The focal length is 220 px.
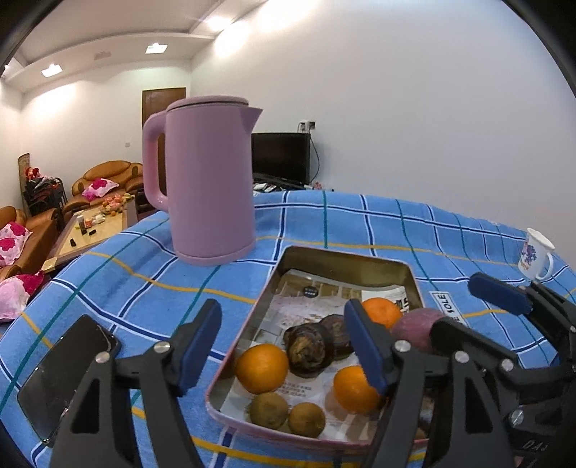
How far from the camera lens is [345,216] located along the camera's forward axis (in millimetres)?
384

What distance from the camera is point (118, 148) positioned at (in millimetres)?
2776

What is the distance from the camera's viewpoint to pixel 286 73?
1.64 metres

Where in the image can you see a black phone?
(65, 374)

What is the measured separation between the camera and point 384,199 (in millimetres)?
408

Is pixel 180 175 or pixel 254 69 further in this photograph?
pixel 254 69

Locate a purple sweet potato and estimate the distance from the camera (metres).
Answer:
(414,326), 0.105 metres

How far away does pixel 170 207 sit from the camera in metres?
0.28

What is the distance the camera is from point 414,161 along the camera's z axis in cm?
118.3

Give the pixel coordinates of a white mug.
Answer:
(534, 253)

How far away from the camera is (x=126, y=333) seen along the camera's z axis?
0.568ft

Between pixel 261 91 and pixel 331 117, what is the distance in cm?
97.5

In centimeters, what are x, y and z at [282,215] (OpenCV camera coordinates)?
(0.0, -5.8, 40.4)

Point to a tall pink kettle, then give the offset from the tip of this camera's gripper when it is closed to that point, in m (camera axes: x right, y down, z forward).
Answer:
(208, 179), offset (-0.091, -0.118, 0.125)

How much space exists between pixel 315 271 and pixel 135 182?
3.42 m

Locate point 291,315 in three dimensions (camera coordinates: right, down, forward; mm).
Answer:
(10, 71, 219)

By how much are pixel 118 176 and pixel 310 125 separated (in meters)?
2.96

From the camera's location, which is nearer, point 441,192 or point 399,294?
point 399,294

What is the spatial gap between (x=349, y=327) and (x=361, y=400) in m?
0.07

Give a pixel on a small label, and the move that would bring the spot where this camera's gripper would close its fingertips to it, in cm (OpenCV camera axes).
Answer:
(446, 306), offset (21.2, 4.3, 8.8)

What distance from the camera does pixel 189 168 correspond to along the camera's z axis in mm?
245

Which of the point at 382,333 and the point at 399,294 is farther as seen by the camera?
the point at 399,294

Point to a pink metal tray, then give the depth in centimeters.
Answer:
(346, 257), 24.6 centimeters
